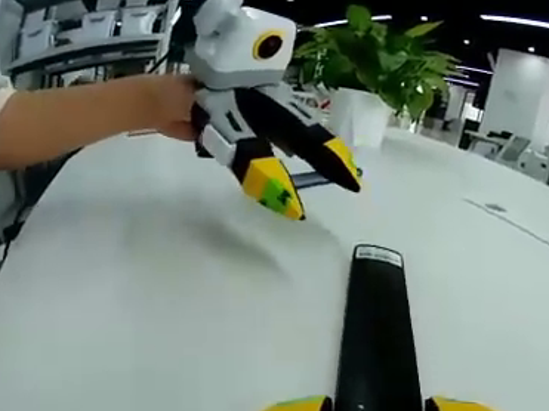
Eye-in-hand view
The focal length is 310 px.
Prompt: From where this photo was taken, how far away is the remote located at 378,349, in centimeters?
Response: 12.3 cm or so.

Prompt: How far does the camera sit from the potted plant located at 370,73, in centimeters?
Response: The depth is 57.2 cm.

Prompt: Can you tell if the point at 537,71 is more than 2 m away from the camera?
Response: yep

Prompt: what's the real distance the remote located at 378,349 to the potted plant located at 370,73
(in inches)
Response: It comes to 22.7 in.

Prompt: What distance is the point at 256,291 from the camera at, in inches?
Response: Looks like 7.2 in.

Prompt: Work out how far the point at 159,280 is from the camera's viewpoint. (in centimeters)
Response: The point at 159,280 sits about 19.0 cm away.

